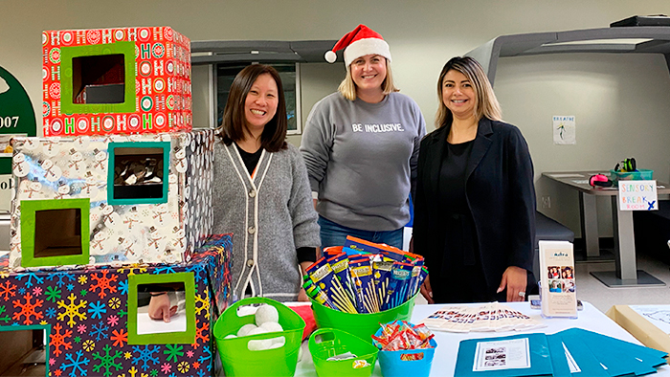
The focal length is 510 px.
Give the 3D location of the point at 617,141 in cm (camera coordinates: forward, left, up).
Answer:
(524, -291, 49)

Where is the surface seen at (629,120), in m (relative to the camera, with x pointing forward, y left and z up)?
(5.22, -3.02, 0.70)

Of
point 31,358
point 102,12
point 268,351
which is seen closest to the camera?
point 268,351

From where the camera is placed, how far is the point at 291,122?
17.7 ft

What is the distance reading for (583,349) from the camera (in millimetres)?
1155

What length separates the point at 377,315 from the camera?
3.93 ft

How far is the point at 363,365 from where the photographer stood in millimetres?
1045

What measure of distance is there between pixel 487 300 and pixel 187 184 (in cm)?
124

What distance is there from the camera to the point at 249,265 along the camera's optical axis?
1.75 metres

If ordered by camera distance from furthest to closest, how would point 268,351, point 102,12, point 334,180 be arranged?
1. point 102,12
2. point 334,180
3. point 268,351

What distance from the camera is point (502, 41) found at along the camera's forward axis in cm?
414

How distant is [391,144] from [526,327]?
111cm

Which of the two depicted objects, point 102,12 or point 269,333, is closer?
point 269,333

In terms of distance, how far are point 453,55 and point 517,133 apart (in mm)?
3579

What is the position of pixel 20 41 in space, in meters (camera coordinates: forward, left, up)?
(5.27, 3.26, 1.52)

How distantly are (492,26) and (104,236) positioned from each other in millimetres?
4936

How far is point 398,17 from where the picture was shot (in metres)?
5.24

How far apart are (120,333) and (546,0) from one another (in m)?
5.35

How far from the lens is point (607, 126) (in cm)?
523

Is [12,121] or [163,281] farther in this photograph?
[12,121]

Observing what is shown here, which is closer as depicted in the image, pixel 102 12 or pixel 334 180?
pixel 334 180

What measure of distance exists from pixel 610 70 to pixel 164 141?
209 inches

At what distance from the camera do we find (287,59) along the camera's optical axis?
197 inches
